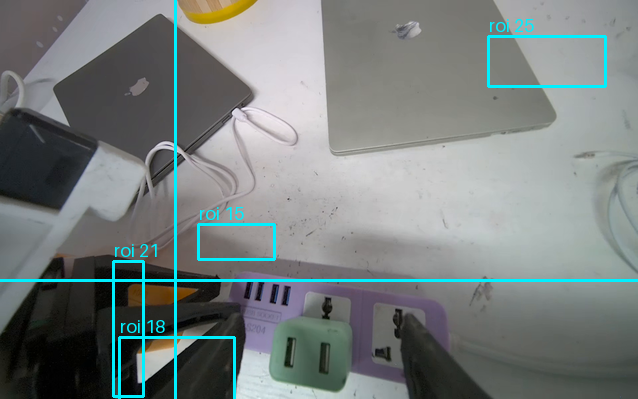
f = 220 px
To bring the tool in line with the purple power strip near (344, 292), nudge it right.
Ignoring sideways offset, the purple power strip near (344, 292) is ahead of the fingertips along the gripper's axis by 5 centimeters.
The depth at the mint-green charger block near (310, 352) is 12 centimeters.
